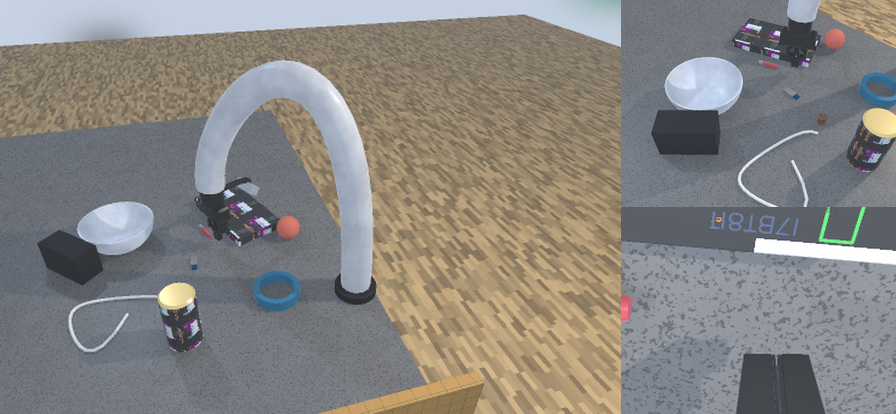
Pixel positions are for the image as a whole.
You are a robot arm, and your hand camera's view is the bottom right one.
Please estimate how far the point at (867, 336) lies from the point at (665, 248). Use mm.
About 80 mm.
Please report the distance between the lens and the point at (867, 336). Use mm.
I'd say 159 mm.
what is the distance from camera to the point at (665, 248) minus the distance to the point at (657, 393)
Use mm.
I'd say -46 mm.
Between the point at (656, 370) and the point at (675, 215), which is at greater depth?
Probably the point at (656, 370).
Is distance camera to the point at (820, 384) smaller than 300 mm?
yes
